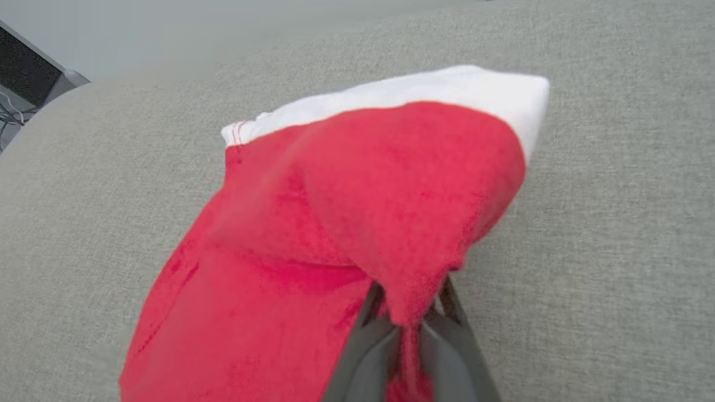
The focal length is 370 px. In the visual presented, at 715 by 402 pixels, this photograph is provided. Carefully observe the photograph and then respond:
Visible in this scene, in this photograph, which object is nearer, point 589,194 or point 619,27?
point 589,194

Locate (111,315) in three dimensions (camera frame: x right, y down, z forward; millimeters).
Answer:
(-159, 75, 253)

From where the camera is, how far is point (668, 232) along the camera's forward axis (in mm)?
132

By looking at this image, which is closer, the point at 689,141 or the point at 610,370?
the point at 610,370

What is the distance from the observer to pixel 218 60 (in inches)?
15.36

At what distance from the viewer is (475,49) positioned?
24.2 cm

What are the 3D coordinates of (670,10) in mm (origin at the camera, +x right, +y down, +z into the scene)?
(179, -111, 198)

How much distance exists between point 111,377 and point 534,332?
238mm

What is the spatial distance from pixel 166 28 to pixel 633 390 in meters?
0.865

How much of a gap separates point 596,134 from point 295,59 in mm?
244

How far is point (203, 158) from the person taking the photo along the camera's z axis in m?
0.300

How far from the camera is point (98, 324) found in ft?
0.832

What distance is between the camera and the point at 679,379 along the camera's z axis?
10.7 centimetres

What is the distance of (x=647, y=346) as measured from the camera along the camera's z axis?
0.116 m

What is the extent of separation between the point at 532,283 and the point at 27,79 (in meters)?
1.707

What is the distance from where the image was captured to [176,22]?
0.730 metres

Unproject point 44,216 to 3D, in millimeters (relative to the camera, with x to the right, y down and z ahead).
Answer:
(-287, 16, 371)

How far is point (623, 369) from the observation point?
11.6 cm

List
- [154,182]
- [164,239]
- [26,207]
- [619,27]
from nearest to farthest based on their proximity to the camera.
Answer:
[619,27], [164,239], [154,182], [26,207]

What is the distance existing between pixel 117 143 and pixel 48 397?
0.226 metres

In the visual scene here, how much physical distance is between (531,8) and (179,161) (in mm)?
285

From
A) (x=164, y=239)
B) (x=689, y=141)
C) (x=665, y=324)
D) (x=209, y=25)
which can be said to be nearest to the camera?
(x=665, y=324)

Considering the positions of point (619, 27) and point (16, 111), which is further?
point (16, 111)
